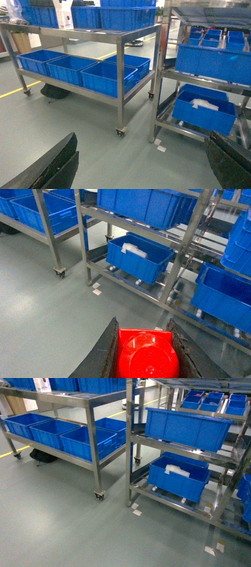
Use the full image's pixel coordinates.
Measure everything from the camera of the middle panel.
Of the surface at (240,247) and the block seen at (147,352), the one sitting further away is the surface at (240,247).
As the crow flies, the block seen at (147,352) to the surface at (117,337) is 0.020 metres.
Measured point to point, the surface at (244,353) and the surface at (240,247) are 0.954 metres apart.
